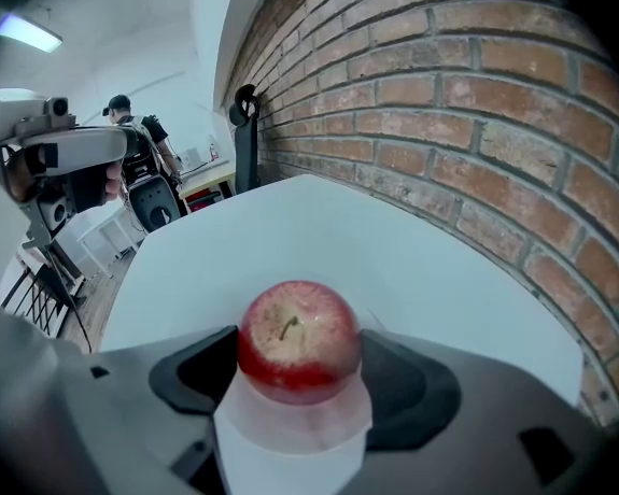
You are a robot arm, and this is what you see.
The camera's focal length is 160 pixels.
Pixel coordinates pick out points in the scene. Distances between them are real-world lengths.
Q: Judging from the image, how far is the spot at pixel (247, 234) from the spot at pixel (238, 186)?
A: 30 inches
Q: From the camera, how far is the spot at pixel (314, 220)?
A: 13 inches
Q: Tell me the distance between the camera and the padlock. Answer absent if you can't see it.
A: absent
